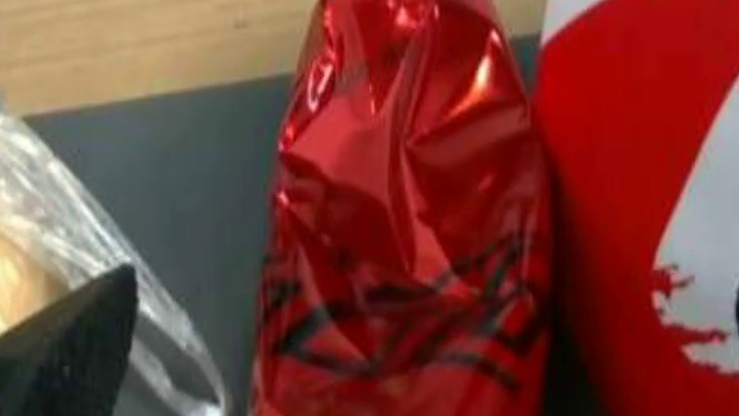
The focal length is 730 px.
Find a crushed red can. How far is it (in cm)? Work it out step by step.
Pixel: (409, 275)
Edge pixels: (262, 270), (549, 294)
Size in pixels = sqrt((549 - 262)**2 + (294 - 270)**2) = 288 px
Real size ~ 6.9 cm
Depth = focal length * real size / size in pixels = 730 * 6.9 / 288 = 17.5 cm
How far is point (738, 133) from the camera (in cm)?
12.4
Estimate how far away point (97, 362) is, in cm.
10.8
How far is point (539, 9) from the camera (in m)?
0.28
